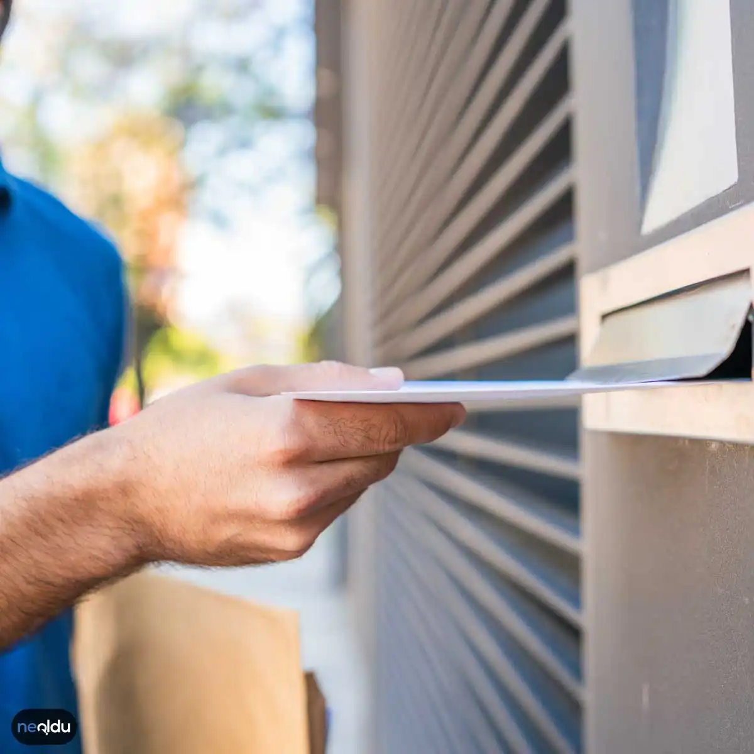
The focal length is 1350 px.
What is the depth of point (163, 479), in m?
0.789
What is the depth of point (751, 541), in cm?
64.5
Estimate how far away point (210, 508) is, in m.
0.785
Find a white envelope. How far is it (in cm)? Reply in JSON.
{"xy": [482, 392], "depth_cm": 59.7}
